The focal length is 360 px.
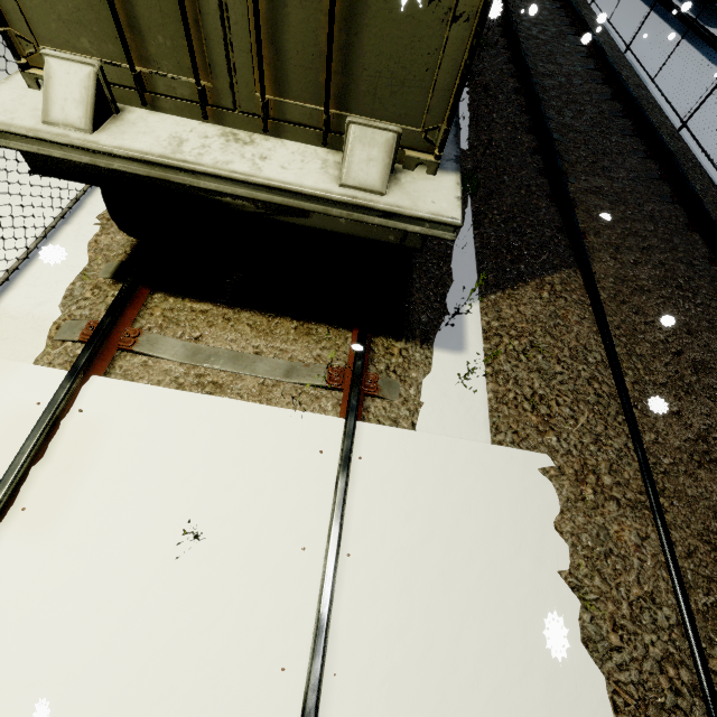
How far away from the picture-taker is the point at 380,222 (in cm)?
214

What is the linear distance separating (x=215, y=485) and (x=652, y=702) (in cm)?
302

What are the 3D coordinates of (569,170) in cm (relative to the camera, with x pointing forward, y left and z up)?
(548, -323, 287)

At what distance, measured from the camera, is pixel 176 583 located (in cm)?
219

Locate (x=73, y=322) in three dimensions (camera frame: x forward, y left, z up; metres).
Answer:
(3.11, 2.47, 0.32)

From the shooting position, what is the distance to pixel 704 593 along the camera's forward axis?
8.24ft

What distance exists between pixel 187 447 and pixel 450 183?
2550mm

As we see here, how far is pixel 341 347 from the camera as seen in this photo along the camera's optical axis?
132 inches

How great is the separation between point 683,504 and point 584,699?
166 cm

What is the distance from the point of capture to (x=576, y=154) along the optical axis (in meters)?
5.82

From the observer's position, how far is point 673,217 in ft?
16.9

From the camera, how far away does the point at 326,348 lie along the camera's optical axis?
3.33 m

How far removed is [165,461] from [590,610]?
10.1ft

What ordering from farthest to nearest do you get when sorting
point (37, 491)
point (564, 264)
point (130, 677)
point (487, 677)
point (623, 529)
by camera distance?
point (564, 264), point (623, 529), point (37, 491), point (487, 677), point (130, 677)

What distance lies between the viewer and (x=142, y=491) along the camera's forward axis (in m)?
2.41

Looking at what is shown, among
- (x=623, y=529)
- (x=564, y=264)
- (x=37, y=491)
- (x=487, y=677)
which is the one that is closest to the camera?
(x=487, y=677)

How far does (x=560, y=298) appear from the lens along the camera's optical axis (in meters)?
3.89

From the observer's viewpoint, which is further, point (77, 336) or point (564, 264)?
point (564, 264)

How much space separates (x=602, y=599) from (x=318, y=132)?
140 inches

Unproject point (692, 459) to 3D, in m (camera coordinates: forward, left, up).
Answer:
(3.07, -2.86, -0.87)

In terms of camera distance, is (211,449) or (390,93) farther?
(211,449)

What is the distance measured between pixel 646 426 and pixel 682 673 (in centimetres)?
174

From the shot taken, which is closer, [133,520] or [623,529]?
[133,520]
